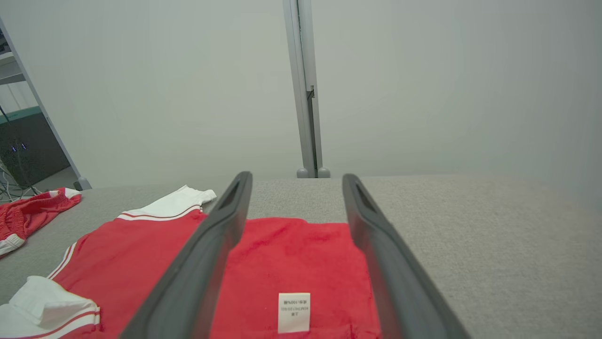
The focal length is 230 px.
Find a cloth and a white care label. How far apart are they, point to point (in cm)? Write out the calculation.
Cloth: pixel (61, 200), depth ≈ 46.1 cm
White care label: pixel (293, 302), depth ≈ 18.0 cm
Gap in the image plane ≈ 49.8 cm
Depth gap = 46.1 - 18.0 = 28.1 cm
Straight-line distance = sqrt(gap in the image plane^2 + depth gap^2) = sqrt(49.8^2 + 28.1^2) = 57.2 cm
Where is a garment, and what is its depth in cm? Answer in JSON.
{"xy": [293, 255], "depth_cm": 26.3}
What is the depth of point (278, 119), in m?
0.694
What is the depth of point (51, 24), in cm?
67.2
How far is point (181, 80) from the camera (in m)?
0.689
